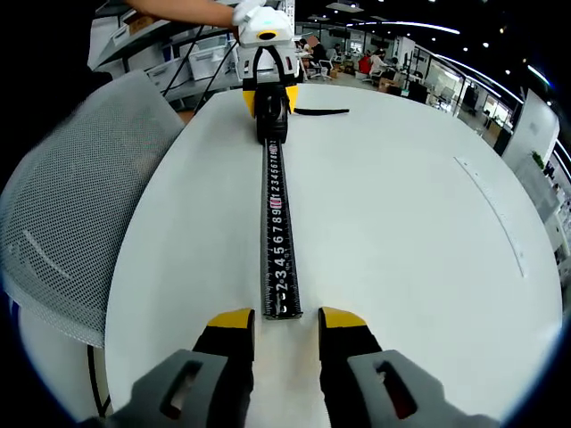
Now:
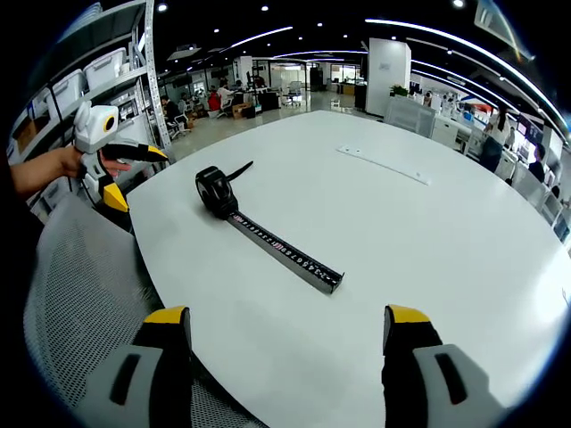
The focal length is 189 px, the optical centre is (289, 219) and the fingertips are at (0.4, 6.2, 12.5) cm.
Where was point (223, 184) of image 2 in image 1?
[274, 100]
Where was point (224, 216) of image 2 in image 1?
[262, 139]
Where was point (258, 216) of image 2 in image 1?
[298, 159]
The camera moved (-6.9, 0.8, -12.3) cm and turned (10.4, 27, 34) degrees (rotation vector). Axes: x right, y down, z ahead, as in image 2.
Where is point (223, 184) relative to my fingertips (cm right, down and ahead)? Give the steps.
In image 1: (274, 100)
Lens distortion: noticeable, but triangulation still works here
Corrected for the turn = (274, 100) rotated by (-10.4, -27, -34) degrees = (115, 180)
Parallax in x = 115 - 223 = -108 px
Pixels from centre = 115 - 289 = -174 px
Depth = (focal length * move right - pixels from centre * move ahead) / parallax = (189 * (-6.9) - (-174) * (-12.3)) / (-108) = (-1304.1 - 2140.2) / (-108) = -3444.3 / (-108) = 31.9 cm
Right of the camera: about -11.8 cm
Down from the camera: about -6.4 cm
From the fingertips = (right, down, depth) - fingertips = (-11.8, -6.4, 31.9) - (0.4, 6.2, 12.5) = (-12.2, -12.6, 19.4) cm
Between the fingers? no
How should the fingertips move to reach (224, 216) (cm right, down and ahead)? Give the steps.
In image 1: (262, 139)
Lens distortion: small
Corrected for the turn = (262, 139) rotated by (-10.4, -27, -34) degrees = (123, 224)
Parallax in x = 123 - 224 = -101 px
Pixels from centre = 123 - 289 = -166 px
Depth = (focal length * move right - pixels from centre * move ahead) / parallax = (189 * (-6.9) - (-166) * (-12.3)) / (-101) = (-1304.1 - 2041.8) / (-101) = -3345.9 / (-101) = 33.1 cm
Right of the camera: about -11.9 cm
Down from the camera: about -0.7 cm
From the fingertips = (right, down, depth) - fingertips = (-11.9, -0.7, 33.1) - (0.4, 6.2, 12.5) = (-12.3, -6.9, 20.6) cm
Between the fingers? no
